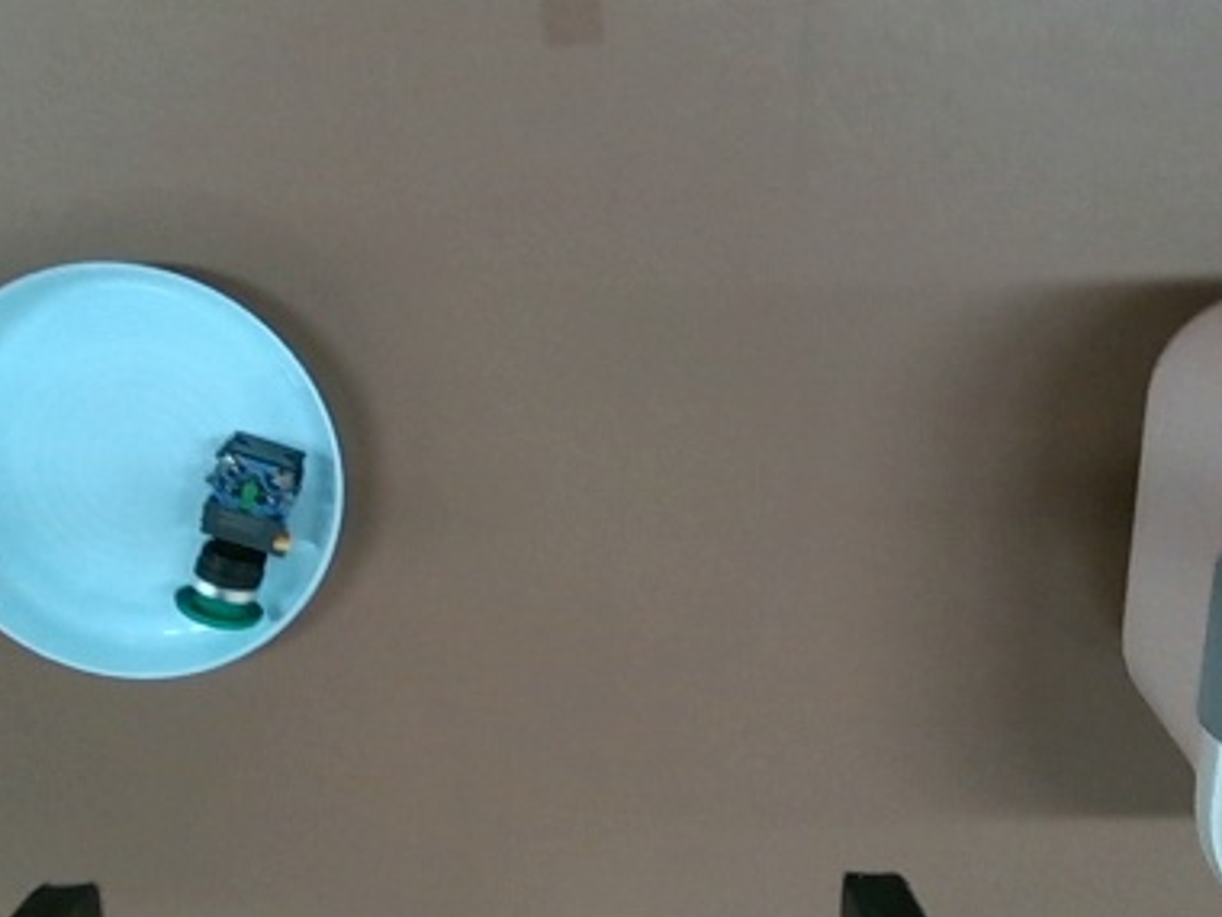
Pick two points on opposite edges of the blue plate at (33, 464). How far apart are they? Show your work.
Actual size ≈ 18.2 cm
Edges: (123, 265), (123, 677)
Apparent size = 677 − 265 = 412 px
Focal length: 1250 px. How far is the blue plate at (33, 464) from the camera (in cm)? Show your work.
Depth = focal length × actual size / apparent size = 1250 × 18.2 / 412 = 55.2 cm
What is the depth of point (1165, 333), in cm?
52.8
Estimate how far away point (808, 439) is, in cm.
54.1
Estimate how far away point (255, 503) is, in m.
0.519
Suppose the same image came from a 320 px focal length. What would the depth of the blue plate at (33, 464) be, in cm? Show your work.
Depth = focal length × actual size / apparent size = 320 × 18.2 / 412 = 14.1 cm
